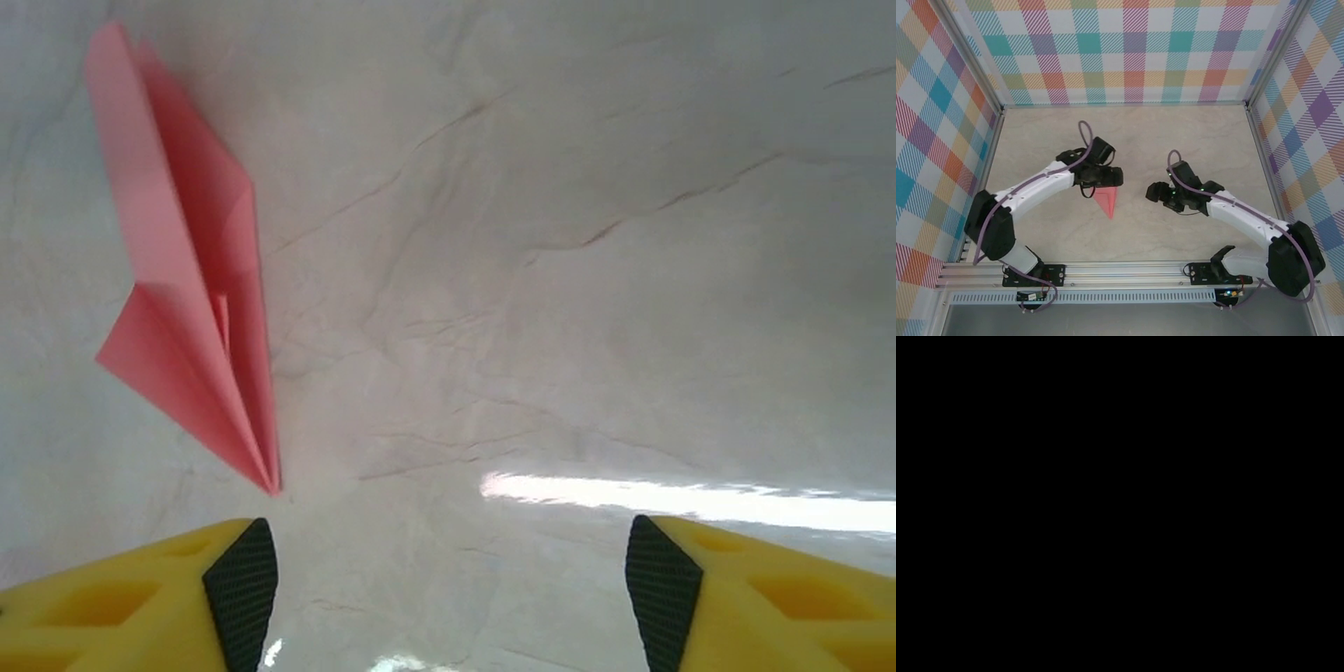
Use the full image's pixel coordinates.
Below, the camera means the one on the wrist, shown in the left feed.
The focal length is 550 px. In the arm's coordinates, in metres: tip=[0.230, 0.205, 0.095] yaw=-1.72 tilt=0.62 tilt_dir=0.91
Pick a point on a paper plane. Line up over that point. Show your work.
Paper plane: pixel (189, 310)
Going straight down, the gripper lands at: (601, 411)
Error right in the picture ≈ -0.193 m
Error up in the picture ≈ 0.021 m
Picture right, in the arm's axes = (cos(yaw), sin(yaw)) = (cos(-1.72), sin(-1.72)) = (-0.149, -0.989)
Picture up, in the arm's axes = (-sin(yaw), cos(yaw)) = (0.989, -0.149)
Move = error right × picture right + error up × picture up = -0.193 × (-0.149, -0.989) + 0.021 × (0.989, -0.149) = (0.050, 0.188) m
Target = tip + move = (0.230, 0.205) + (0.050, 0.188) = (0.280, 0.393) m
Distance to move = √(0.050² + 0.188²) = 0.195 m
Lined up to begin with (within 0.02 m)? 0.195 ≥ 0.02, so no
